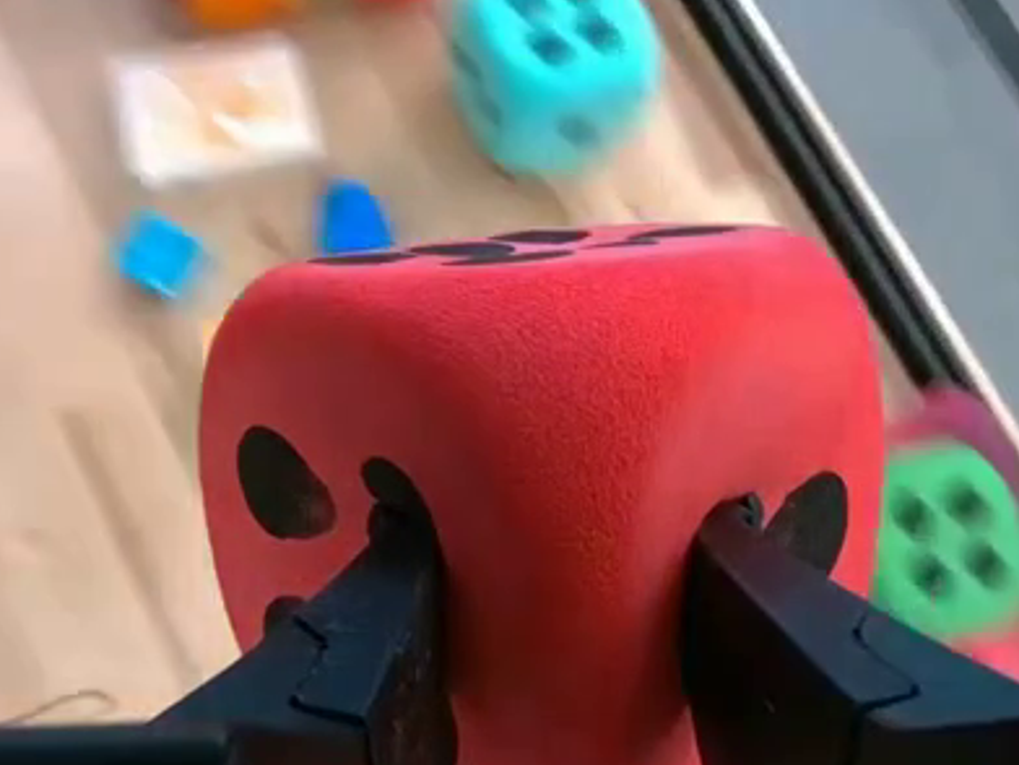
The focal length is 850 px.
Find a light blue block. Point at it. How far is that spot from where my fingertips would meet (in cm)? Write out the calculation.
Where the fingertips would meet: at (572, 551), depth ≈ 10.9 cm
Light blue block: at (554, 27), depth ≈ 39.1 cm
Forward = object depth − fingertip depth = 39.1 − 10.9 = 28.2 cm
Right of the fingertips ≈ 2.0 cm
Down from the fingertips ≈ -19.4 cm
Distance = √(forward² + right² + down²) = √(28.2² + 2.0² + (-19.4)²) = 34.3 cm
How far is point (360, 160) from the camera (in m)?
0.453
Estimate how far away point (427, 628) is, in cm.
8.3
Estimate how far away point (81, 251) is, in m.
0.426
